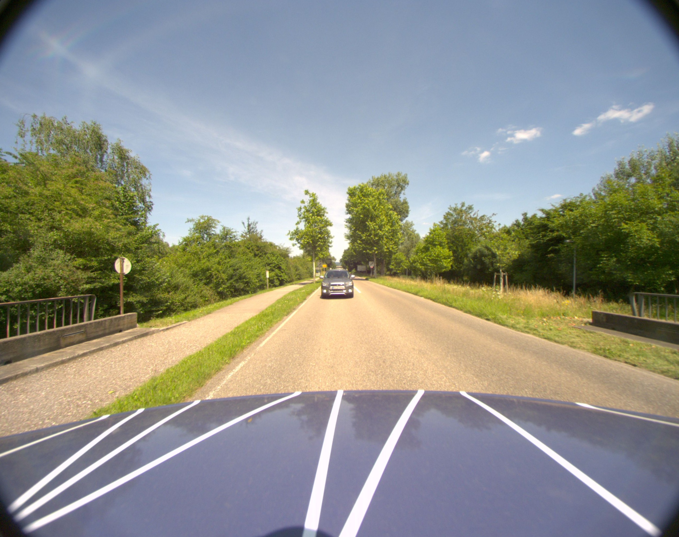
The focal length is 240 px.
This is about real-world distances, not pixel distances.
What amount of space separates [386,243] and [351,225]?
6104 mm

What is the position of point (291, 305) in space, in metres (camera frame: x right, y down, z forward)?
(-2.31, 1.63, 11.23)

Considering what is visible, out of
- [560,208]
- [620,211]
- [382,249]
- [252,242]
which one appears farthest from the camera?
[382,249]

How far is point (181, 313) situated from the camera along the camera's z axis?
11.3 metres

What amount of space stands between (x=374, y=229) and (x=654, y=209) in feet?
81.7

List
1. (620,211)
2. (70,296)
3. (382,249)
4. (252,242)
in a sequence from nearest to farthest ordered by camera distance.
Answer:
1. (70,296)
2. (620,211)
3. (252,242)
4. (382,249)

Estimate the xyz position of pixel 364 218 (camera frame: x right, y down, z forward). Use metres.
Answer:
(3.81, -8.42, 37.89)

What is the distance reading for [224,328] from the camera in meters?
7.58

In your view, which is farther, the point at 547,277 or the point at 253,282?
the point at 547,277

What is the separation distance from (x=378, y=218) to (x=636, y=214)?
86.1ft

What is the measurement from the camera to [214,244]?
1674 cm

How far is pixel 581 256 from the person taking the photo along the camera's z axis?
15.3 m

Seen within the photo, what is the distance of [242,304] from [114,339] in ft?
24.6

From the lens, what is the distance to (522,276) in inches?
898

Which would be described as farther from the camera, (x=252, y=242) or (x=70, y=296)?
(x=252, y=242)

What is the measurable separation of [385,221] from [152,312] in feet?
99.9

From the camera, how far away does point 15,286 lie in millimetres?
5338

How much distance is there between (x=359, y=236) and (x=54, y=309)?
32594 millimetres

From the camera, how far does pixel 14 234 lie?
6.31 m

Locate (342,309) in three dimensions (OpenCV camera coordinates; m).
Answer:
(0.07, 1.60, 9.90)

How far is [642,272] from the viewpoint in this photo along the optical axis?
13700 mm

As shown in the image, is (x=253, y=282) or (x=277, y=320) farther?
(x=253, y=282)

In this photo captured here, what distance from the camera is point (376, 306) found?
10.5 metres
